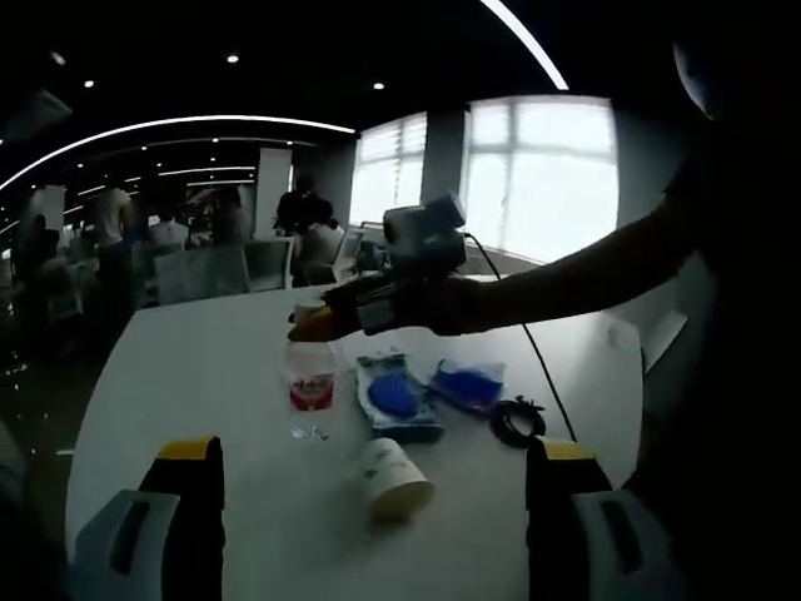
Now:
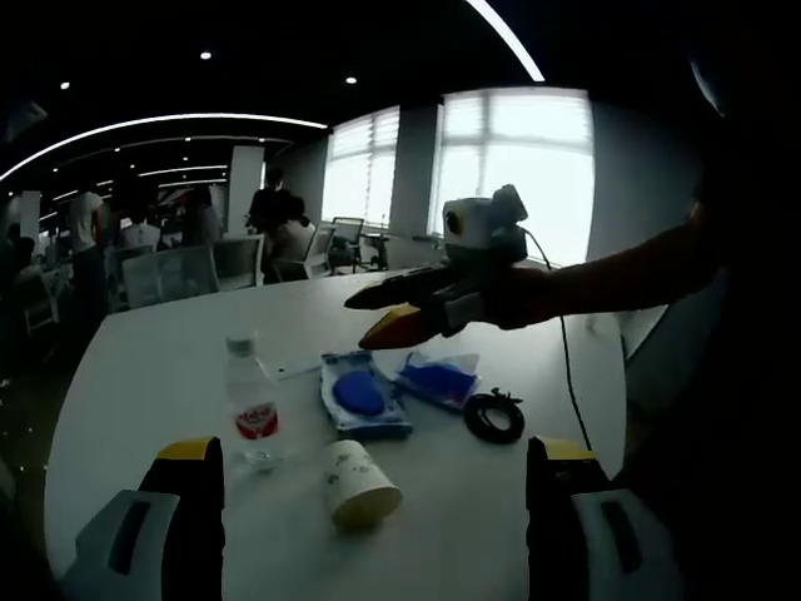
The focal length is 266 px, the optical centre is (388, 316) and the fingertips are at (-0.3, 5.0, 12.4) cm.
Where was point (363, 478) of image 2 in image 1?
[399, 472]
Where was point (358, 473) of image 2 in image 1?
[394, 468]
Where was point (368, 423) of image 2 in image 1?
[402, 424]
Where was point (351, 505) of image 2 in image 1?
[388, 496]
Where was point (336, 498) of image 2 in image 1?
[374, 490]
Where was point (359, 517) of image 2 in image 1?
[393, 509]
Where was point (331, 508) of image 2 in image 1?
[369, 499]
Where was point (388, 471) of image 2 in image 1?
[421, 467]
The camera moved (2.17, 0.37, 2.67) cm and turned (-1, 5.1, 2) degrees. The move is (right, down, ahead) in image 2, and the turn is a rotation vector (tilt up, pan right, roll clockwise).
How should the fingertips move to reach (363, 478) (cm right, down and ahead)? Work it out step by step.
In image 1: (399, 472)
Lens distortion: too large to triangulate
Depth by eye ≈ 21.9 cm
Right of the camera ≈ -2.3 cm
Down from the camera ≈ 15.5 cm
Offset = (right, down, depth) - fingertips = (-2.3, 15.5, 21.9) - (-0.3, 5.0, 12.4) = (-2.0, 10.5, 9.5) cm
Would closing now pinch that exact spot? no
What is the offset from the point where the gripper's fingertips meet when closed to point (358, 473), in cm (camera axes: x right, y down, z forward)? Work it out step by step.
In image 1: (394, 468)
Lens distortion: too large to triangulate
Depth by eye ≈ 22.6 cm
Right of the camera ≈ -2.9 cm
Down from the camera ≈ 15.4 cm
Offset = (right, down, depth) - fingertips = (-2.9, 15.4, 22.6) - (-0.3, 5.0, 12.4) = (-2.6, 10.4, 10.2) cm
Would closing now pinch that exact spot? no
